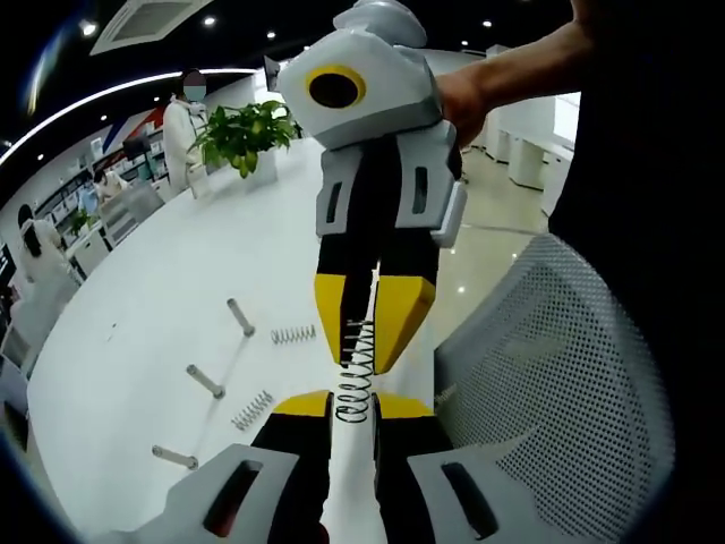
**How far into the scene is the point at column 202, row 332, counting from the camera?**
11.3 in

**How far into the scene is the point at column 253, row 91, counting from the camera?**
158.2 in

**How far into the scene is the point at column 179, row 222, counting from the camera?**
25.0 in

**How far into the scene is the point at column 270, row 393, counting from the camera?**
8.7 in

